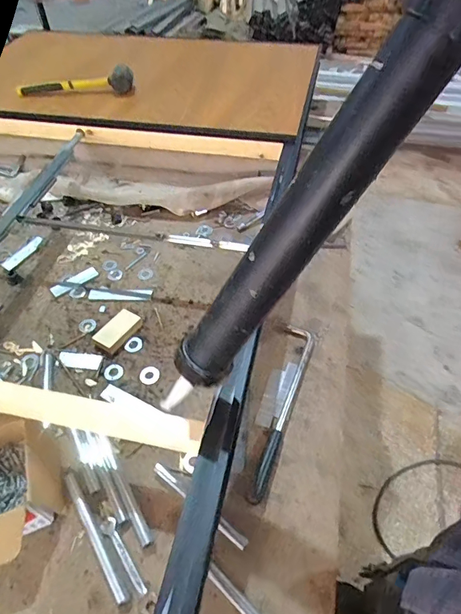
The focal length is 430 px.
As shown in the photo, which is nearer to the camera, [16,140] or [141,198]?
[141,198]

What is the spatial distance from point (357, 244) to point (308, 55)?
3.766ft

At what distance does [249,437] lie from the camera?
2.023ft

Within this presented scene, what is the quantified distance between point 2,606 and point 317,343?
1.795ft

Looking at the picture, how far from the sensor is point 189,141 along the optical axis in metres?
0.985

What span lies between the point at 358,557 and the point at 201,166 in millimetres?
1184

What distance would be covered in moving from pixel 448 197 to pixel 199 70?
1.898 meters

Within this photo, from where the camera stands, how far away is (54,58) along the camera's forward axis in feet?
4.833

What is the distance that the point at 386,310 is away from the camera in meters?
1.939

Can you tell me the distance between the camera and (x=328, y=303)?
0.784 metres

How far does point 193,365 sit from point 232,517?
232mm

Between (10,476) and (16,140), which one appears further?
(16,140)

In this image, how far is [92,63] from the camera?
1.466m

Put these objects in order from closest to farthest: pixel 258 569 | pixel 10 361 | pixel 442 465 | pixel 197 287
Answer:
pixel 258 569, pixel 10 361, pixel 197 287, pixel 442 465

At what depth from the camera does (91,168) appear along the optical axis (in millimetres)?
1063

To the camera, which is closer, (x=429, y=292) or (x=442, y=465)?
(x=442, y=465)

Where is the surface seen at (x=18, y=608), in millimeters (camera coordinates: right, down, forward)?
(-242, 344, 488)

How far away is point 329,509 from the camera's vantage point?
0.551 m

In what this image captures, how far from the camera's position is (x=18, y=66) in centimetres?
149.2

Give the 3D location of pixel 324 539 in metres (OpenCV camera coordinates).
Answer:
(0.115, 0.286, 0.526)

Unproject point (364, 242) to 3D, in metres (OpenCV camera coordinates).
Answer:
(0.690, -0.334, 2.204)

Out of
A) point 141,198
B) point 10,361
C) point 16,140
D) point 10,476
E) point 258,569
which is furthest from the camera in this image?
point 16,140

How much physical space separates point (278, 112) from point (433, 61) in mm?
1166
